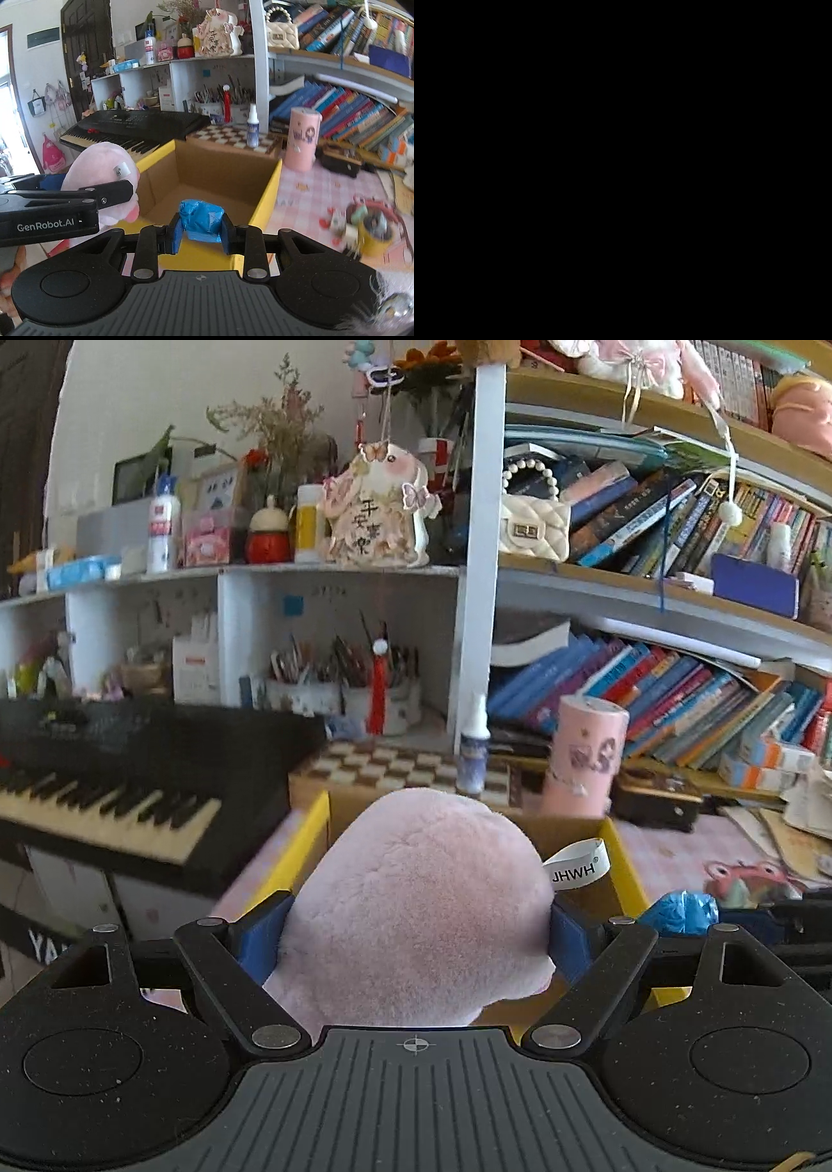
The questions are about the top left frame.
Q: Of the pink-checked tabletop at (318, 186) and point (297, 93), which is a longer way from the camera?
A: point (297, 93)
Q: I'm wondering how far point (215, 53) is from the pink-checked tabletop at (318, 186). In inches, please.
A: 19.7 in
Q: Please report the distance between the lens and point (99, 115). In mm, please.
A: 1069 mm
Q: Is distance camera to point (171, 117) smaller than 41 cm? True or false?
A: false
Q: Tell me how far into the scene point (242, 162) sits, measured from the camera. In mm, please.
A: 345 mm
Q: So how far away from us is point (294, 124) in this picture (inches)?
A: 17.1 in
